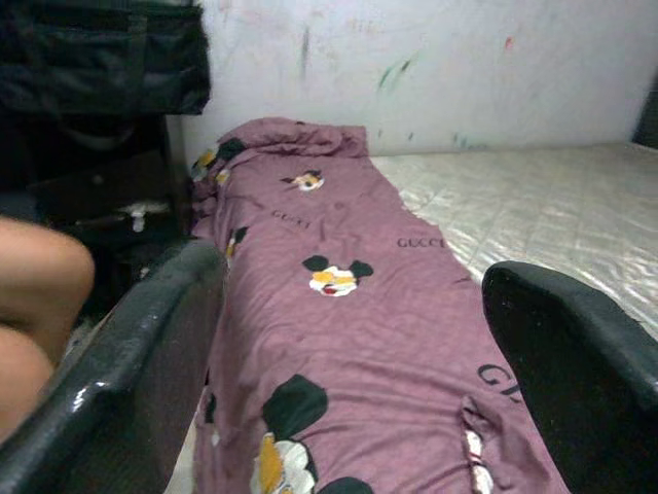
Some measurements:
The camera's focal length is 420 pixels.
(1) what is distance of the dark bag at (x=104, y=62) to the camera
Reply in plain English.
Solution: Close to 83.0 centimeters.
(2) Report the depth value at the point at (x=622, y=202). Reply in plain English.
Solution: It's roughly 122.2 centimeters from the lens.
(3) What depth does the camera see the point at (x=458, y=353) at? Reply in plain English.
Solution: The point at (x=458, y=353) sits about 63.2 centimeters away.
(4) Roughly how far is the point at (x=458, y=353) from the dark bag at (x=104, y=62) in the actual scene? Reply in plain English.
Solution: My estimate is 85.3 centimeters.
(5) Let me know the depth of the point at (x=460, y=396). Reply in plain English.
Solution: About 55.4 centimeters.
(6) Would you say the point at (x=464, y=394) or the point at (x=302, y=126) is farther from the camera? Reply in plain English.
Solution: My answer is the point at (x=302, y=126).
